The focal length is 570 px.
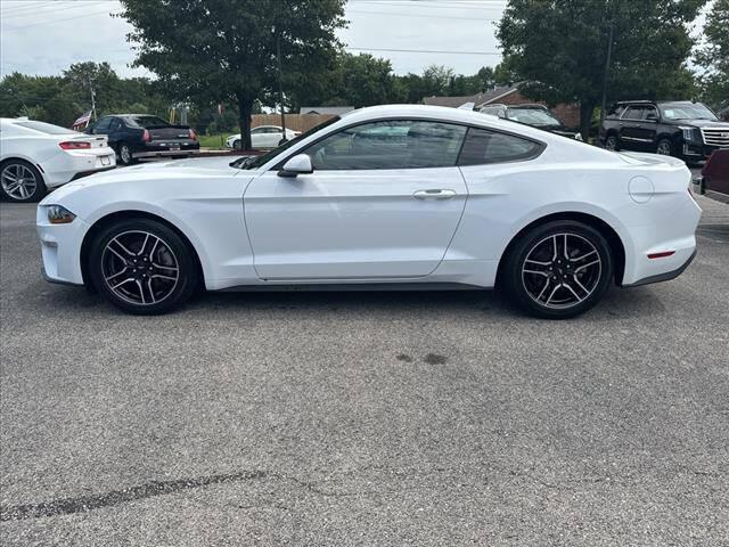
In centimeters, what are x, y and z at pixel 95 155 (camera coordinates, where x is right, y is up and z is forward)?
(-465, 204, 991)

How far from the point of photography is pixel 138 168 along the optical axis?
4.38 m

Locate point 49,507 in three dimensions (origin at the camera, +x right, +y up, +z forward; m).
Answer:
(-1.21, -0.90, 2.20)

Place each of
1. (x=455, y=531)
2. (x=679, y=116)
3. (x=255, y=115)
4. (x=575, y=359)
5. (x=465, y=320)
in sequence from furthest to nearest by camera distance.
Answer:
1. (x=255, y=115)
2. (x=679, y=116)
3. (x=465, y=320)
4. (x=575, y=359)
5. (x=455, y=531)

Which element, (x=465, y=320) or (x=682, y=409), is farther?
(x=465, y=320)

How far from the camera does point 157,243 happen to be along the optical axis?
403 centimetres

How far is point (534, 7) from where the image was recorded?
900 inches

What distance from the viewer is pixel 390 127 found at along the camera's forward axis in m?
4.02

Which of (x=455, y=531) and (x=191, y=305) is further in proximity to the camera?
(x=191, y=305)

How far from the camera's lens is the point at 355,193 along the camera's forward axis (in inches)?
153

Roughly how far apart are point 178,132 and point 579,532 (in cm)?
1673

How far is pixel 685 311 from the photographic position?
168 inches

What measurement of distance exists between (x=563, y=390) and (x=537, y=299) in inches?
42.6

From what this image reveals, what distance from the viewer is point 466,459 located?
2482 mm

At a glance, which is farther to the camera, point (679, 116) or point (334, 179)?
point (679, 116)

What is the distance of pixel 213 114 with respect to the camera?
255 ft

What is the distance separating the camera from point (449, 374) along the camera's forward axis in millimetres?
3275

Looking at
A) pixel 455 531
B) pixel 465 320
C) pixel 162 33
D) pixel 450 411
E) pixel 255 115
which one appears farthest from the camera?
pixel 255 115

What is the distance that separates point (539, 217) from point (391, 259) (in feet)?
3.44

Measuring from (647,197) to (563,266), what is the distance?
728mm

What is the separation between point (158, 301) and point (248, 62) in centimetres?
1747

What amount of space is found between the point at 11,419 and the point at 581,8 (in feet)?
80.1

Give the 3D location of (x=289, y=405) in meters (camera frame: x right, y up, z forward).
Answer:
(-0.38, -0.67, 2.94)
